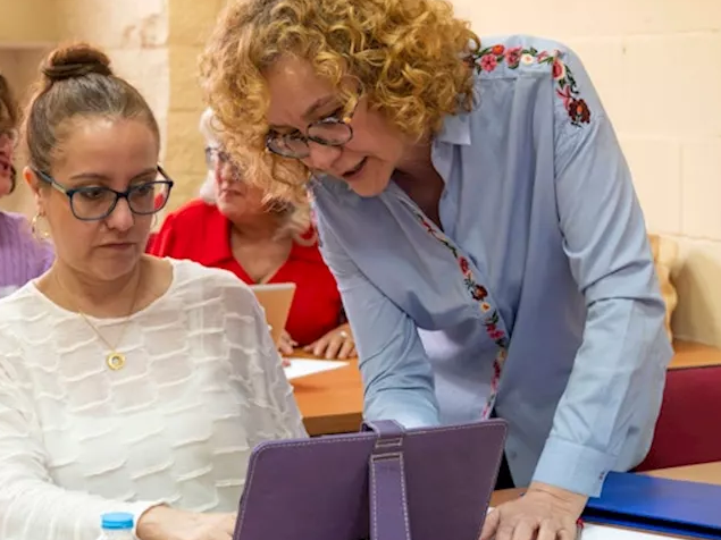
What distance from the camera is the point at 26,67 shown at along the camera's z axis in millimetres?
5999

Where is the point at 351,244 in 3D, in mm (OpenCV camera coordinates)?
(-12, -35, 2053)

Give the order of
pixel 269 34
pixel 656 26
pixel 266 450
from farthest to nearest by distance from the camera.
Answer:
pixel 656 26, pixel 269 34, pixel 266 450

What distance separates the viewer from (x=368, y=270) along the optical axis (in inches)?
80.5

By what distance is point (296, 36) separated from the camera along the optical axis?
5.87ft

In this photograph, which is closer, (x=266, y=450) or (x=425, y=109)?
(x=266, y=450)

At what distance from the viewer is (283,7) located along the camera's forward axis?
5.92 feet

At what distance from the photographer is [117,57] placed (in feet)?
17.8

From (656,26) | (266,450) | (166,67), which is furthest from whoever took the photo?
(166,67)

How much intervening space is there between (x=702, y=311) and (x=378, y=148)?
60.7 inches

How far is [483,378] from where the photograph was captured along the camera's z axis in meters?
2.15

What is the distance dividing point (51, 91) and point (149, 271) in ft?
0.91

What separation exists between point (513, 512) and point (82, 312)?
644 millimetres

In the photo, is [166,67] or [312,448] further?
[166,67]

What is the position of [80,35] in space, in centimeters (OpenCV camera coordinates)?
(-108, -91, 581)

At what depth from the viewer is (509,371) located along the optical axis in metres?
2.09

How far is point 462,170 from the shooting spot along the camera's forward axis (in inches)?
77.9

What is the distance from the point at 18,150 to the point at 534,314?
2.54 feet

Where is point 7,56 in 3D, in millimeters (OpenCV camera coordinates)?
(-1416, -860, 6037)

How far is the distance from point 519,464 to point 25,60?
172 inches

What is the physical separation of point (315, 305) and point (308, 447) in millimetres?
1981

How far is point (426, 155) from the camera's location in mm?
2016
